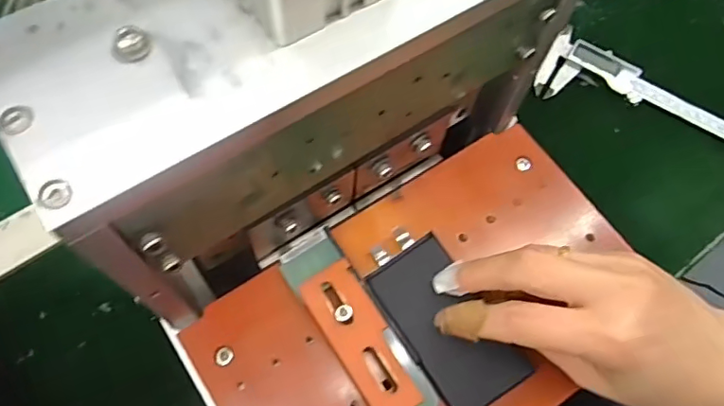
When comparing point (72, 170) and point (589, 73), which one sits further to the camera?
point (589, 73)

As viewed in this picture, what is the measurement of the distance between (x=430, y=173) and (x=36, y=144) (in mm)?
206

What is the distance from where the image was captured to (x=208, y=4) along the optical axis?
18.7 cm

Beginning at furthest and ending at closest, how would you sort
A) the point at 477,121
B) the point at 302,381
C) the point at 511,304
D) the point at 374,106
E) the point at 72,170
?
the point at 477,121 > the point at 302,381 > the point at 511,304 > the point at 374,106 > the point at 72,170

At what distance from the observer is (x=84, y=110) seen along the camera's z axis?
0.170 meters

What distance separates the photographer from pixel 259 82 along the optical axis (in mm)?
176

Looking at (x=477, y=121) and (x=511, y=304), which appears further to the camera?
(x=477, y=121)

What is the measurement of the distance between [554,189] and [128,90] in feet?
0.768

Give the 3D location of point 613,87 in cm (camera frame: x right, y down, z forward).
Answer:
(21.6, -9.9, 47.4)

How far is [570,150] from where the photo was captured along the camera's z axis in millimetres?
472

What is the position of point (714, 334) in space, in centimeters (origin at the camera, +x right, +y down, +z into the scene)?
(15.8, 5.9, 24.4)

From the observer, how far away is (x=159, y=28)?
0.598 feet

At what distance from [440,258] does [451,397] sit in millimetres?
69

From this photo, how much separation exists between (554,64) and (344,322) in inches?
12.98

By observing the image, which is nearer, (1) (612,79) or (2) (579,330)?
(2) (579,330)

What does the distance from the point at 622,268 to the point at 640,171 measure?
26.0 cm

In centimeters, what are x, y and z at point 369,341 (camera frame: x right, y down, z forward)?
(0.4, 6.8, 26.6)

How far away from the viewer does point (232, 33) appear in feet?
0.601

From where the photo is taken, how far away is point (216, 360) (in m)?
0.268

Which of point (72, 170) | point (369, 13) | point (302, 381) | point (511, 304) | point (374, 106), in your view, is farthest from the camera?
point (302, 381)

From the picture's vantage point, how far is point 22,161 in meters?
0.160

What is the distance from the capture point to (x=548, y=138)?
0.470 meters

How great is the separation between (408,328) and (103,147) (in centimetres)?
16.9
